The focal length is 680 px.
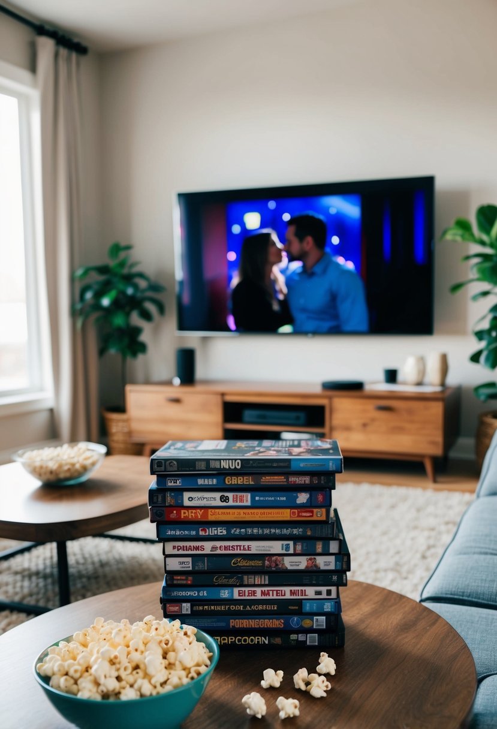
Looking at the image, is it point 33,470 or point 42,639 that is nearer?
point 42,639

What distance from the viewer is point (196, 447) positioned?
984mm

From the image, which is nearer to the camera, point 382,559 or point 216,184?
point 382,559

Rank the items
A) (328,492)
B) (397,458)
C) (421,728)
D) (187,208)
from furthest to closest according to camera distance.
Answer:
(187,208) > (397,458) > (328,492) > (421,728)

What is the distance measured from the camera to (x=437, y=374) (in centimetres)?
368

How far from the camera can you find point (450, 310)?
3.90 metres

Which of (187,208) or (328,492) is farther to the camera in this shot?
(187,208)

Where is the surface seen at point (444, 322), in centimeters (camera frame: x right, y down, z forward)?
(114, -24, 392)

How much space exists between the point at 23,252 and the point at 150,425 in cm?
134

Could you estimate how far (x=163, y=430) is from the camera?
13.4 feet

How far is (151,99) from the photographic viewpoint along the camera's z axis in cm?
461

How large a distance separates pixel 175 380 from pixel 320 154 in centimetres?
166

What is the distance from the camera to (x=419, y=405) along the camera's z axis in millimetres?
3467

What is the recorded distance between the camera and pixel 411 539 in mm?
2619

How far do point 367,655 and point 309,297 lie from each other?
3.33 metres

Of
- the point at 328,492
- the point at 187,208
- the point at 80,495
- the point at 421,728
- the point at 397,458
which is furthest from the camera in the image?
the point at 187,208

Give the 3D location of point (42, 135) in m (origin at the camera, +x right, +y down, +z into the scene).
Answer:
(-1.26, -1.40, 4.14)

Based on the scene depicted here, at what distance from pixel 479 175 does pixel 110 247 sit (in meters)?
2.48

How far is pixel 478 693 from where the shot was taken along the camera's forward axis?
36.4 inches

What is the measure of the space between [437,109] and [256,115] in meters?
1.12

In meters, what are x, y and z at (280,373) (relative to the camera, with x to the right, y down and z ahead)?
(0.21, 0.06, 4.34)

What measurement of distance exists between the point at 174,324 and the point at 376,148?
1.74 meters

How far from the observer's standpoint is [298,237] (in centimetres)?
409
